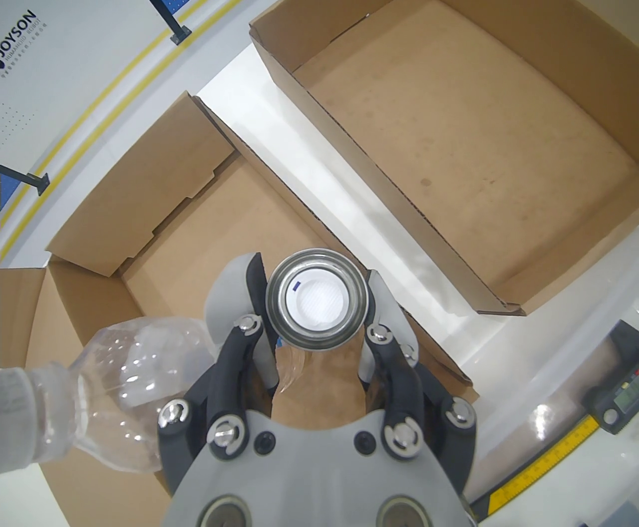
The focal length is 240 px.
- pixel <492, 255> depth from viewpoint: 19.7 cm
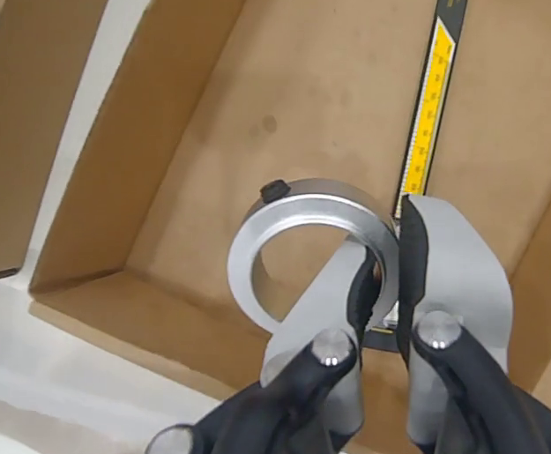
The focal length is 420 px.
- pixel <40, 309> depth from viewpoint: 19.4 cm
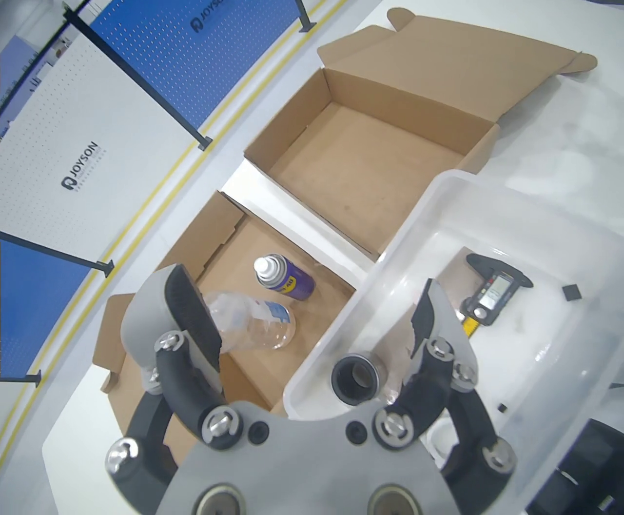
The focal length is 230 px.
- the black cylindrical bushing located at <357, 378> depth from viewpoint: 28.2 cm
